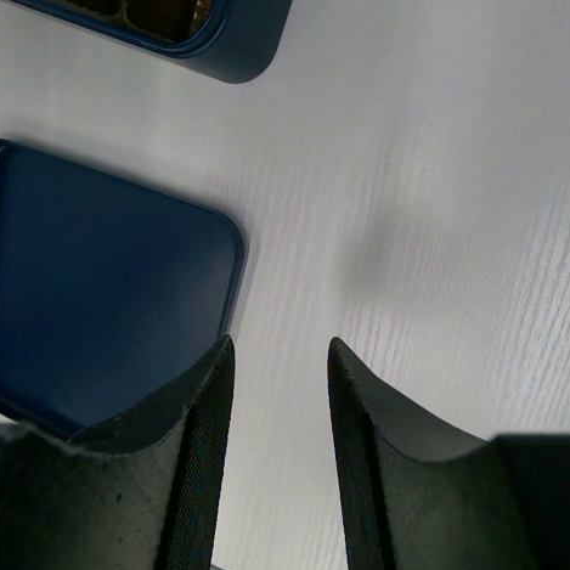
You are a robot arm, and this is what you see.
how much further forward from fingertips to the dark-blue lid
About 10.8 centimetres.
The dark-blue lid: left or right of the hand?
Left.
